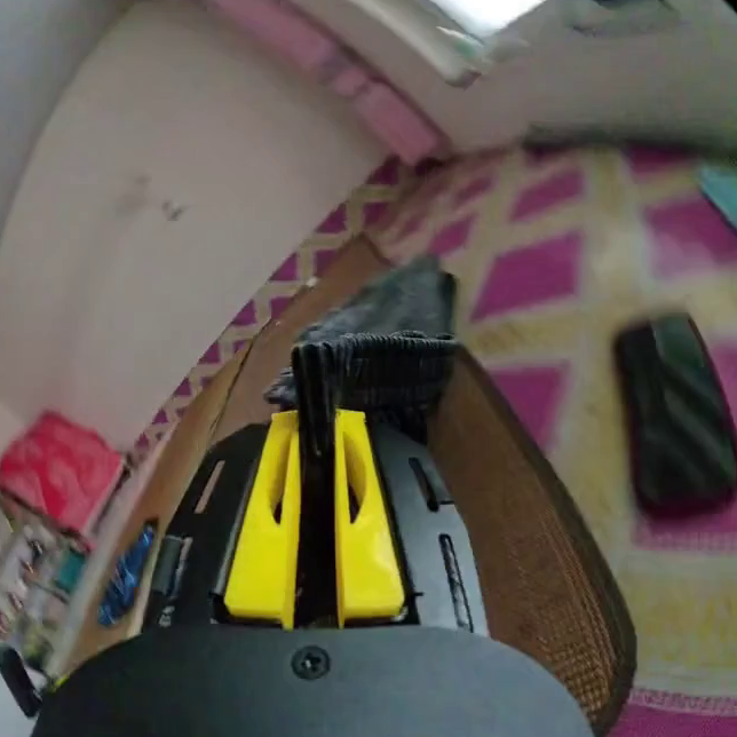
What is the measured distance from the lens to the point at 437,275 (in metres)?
0.564

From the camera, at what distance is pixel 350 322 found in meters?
0.660

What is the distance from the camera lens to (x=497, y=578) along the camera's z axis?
0.803ft

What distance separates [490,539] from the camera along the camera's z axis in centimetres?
27.7
